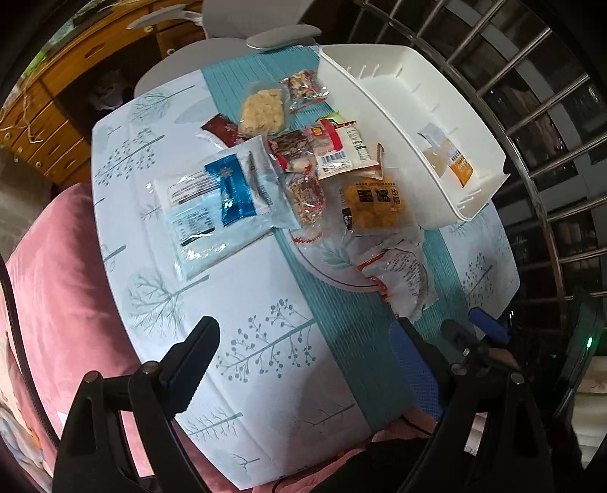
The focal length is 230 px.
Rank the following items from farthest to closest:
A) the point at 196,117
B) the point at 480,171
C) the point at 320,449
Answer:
the point at 480,171
the point at 196,117
the point at 320,449

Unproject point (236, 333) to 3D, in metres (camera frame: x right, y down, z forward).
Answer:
(-0.067, 0.078, 0.227)

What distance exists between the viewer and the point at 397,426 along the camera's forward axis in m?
0.23

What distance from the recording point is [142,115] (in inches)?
9.65

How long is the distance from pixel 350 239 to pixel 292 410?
0.674 feet

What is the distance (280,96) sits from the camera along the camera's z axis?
276 millimetres

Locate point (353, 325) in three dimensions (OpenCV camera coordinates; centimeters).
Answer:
(5.6, 7.5, 24.7)

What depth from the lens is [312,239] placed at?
25.4cm

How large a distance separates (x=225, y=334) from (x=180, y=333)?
5.1 cm

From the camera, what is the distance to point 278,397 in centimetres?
22.2

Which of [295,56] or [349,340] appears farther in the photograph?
[295,56]

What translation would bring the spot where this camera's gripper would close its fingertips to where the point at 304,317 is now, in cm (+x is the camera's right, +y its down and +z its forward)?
(0.2, 2.9, 10.9)

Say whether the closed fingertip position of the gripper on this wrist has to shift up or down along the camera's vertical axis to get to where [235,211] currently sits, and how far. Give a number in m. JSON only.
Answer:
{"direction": "up", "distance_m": 0.082}

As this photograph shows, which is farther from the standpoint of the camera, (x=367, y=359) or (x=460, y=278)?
(x=460, y=278)

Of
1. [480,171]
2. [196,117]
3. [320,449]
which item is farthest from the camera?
[480,171]

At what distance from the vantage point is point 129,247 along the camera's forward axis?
220 mm

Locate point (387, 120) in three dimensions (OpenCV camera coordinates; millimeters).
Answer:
(102, -162, 231)

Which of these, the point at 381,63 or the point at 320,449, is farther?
the point at 381,63

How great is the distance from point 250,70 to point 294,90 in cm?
9.2

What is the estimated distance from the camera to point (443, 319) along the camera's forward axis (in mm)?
266

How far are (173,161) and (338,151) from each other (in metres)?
0.20

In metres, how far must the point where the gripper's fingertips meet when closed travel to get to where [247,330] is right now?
0.12

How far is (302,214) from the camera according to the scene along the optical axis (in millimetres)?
250

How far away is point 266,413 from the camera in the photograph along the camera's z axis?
0.22 metres

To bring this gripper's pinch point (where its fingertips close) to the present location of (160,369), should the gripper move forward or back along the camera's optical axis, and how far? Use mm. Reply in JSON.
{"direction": "back", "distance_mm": 66}

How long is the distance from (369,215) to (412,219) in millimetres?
65

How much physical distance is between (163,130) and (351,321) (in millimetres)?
348
